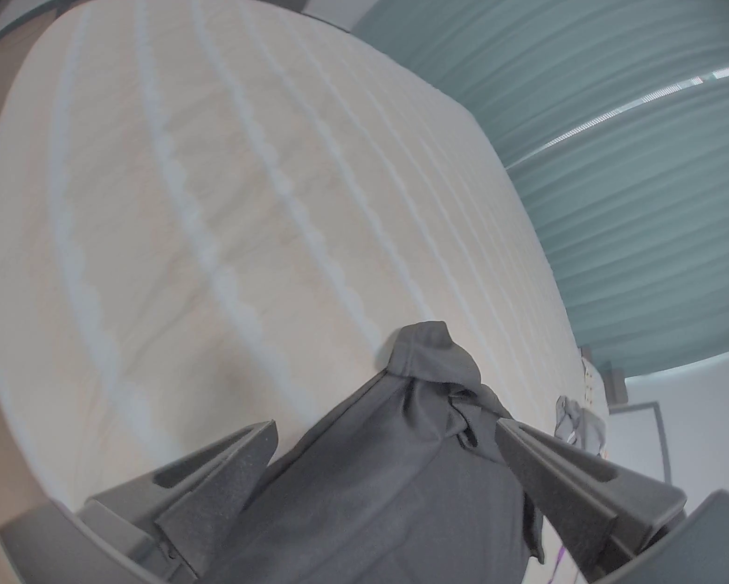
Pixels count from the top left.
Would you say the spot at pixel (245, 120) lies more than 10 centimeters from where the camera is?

Yes

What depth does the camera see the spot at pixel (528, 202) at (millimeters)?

1226

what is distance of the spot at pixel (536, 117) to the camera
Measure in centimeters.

99.2

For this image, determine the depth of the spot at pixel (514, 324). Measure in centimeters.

39.5

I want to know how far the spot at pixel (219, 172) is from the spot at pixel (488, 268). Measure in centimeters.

39.8

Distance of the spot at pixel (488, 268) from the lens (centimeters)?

38.7

